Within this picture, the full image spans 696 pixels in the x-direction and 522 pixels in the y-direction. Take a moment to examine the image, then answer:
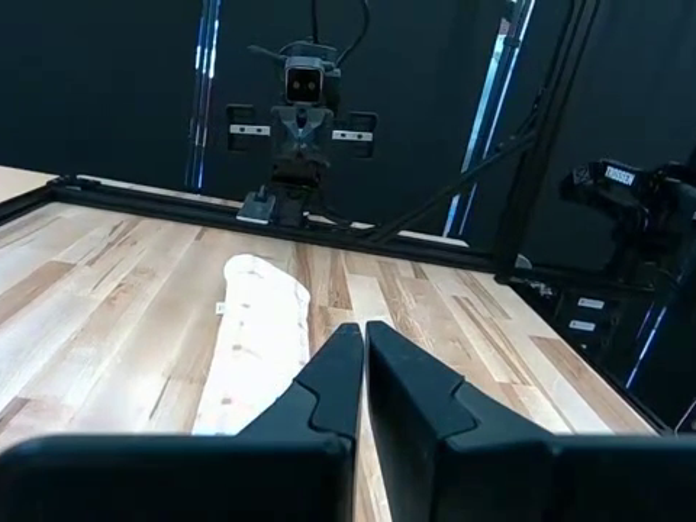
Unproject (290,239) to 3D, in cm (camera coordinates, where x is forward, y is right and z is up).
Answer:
(77.0, -9.5, 3.4)

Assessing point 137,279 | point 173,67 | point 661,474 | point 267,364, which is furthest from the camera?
point 173,67

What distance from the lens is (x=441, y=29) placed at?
103.6 centimetres

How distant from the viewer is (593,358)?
1.884ft

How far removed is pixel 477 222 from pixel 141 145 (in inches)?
33.11

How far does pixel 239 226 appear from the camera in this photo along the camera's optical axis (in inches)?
30.07

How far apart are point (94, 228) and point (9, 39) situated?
2.208 feet

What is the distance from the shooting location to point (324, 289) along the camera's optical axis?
2.005 ft

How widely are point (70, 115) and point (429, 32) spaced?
83.4cm

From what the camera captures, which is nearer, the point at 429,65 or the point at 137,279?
the point at 137,279

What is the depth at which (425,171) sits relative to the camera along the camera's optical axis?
1.138 m

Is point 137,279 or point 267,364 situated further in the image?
point 137,279

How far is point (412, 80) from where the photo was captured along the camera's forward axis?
1066mm

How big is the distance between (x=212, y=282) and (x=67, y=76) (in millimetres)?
788

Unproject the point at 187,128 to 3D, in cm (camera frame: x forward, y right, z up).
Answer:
(106.9, -37.2, 30.7)

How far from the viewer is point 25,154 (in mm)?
1072

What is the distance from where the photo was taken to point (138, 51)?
1.007 meters

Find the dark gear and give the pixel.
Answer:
(647, 189)
